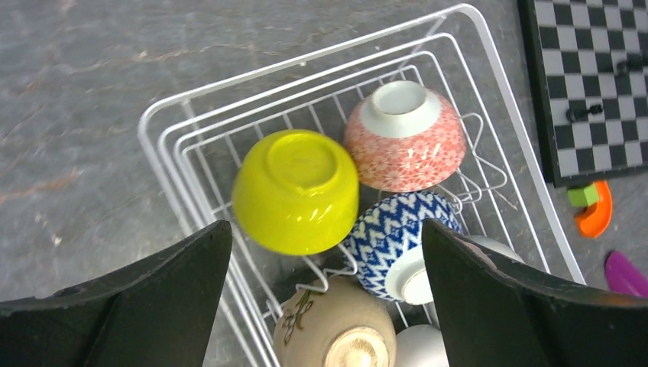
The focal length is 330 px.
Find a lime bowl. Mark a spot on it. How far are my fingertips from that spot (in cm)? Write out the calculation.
Where the fingertips would meet: at (324, 225), depth ≈ 14.9 cm
Lime bowl: at (296, 193), depth ≈ 24.3 cm
Forward = object depth - fingertip depth = 24.3 - 14.9 = 9.4 cm
Right of the fingertips ≈ -2.2 cm
Down from the fingertips ≈ -1.2 cm
Total distance = sqrt(forward^2 + right^2 + down^2) = sqrt(9.4^2 + (-2.2)^2 + (-1.2)^2) = 9.7 cm
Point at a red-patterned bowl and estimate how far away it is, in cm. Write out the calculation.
Location: (403, 134)
Opposite edges: (382, 85), (426, 187)
Size in pixels = sqrt((426 - 382)^2 + (187 - 85)^2) = 111 px
Physical size ≈ 9.6 cm
Distance = focal length * physical size / size in pixels = 330 * 9.6 / 111 = 28.5 cm
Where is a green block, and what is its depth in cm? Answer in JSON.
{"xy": [584, 195], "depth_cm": 45.9}
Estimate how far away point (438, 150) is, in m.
0.269
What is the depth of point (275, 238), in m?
0.258
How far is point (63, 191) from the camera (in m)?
0.288
